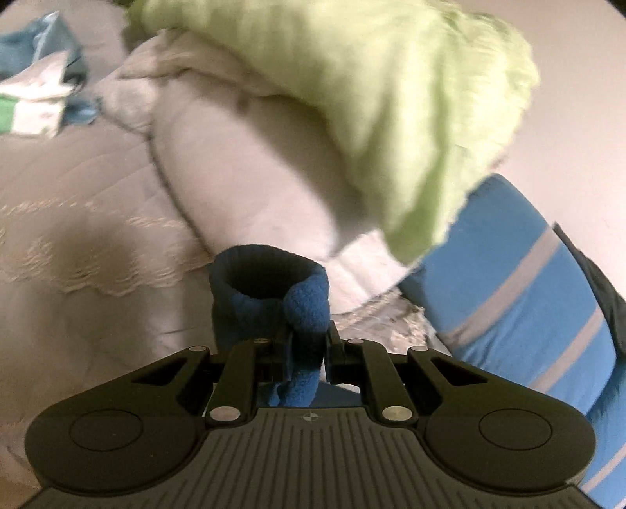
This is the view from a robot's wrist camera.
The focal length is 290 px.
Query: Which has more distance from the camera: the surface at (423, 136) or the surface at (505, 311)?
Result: the surface at (505, 311)
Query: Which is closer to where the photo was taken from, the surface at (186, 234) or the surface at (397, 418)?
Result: the surface at (397, 418)
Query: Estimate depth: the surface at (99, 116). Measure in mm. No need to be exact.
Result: 350 mm
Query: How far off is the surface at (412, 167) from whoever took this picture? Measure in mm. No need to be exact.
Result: 164 mm
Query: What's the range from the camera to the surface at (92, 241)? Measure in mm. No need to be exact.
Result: 206 mm
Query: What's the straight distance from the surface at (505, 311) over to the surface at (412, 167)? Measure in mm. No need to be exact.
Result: 404 mm
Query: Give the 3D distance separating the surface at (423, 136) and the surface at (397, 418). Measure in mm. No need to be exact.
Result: 163 mm
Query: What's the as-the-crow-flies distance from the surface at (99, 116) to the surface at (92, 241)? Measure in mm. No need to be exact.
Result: 315 mm
